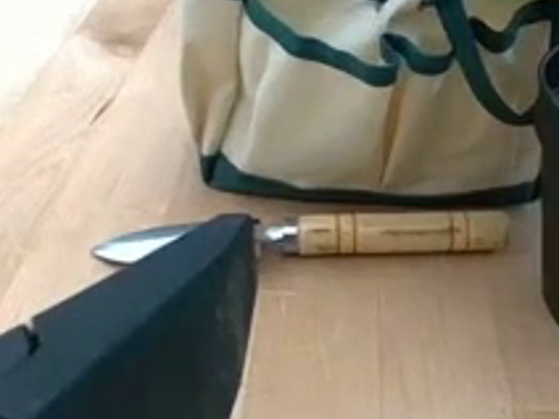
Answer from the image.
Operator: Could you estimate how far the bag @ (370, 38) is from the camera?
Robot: 0.328m
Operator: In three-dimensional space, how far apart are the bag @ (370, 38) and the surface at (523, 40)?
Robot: 0.064m
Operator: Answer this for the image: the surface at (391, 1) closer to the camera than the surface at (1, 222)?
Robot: Yes
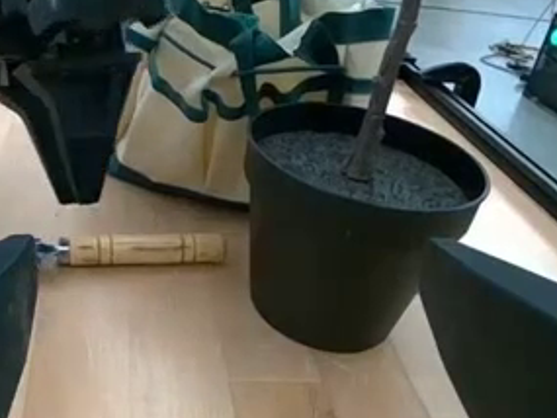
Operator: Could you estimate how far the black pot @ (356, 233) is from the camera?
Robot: 0.288m
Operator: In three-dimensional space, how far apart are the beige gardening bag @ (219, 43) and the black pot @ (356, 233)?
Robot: 0.150m
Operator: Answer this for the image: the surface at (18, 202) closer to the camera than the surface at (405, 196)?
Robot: No
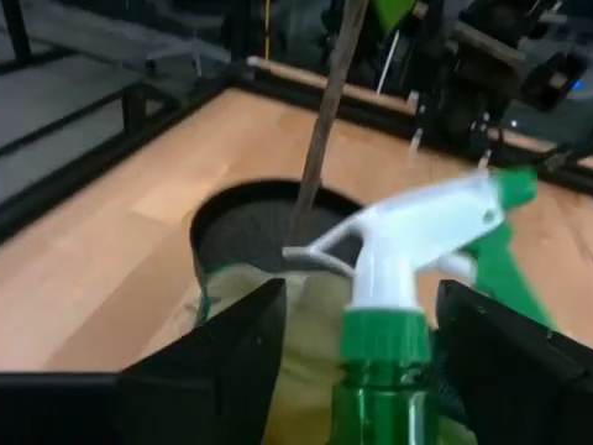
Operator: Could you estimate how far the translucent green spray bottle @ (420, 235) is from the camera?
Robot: 0.138m
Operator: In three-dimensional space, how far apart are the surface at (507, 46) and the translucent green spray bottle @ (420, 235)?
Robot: 0.361m
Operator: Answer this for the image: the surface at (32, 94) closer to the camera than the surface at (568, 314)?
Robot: No
